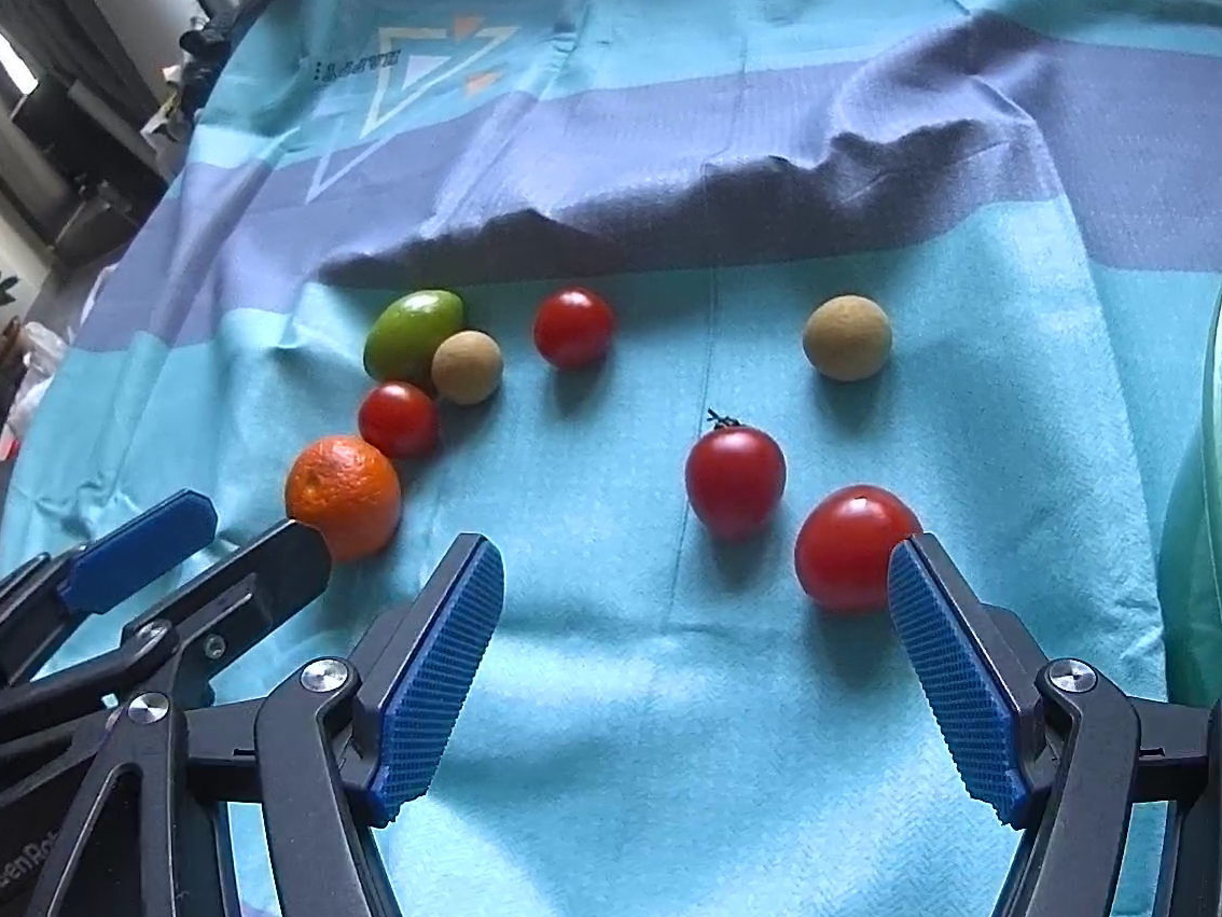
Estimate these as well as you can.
### Wiping the photo from its right edge toward its left edge, which gets reached sooner, the orange fruit at 343,487 or the tan ball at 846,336?
the tan ball

### Which side edge of the frame is the tan ball farthest from: left or right?
left

### Sorting the tomato at 851,531 and the orange fruit at 343,487 by pixel x in ascending order, which comes first, the orange fruit at 343,487 or the tomato at 851,531?
the orange fruit

### If this image were split down the middle into two tiles, which tile would lack the tomato at 851,531, right or left?
left

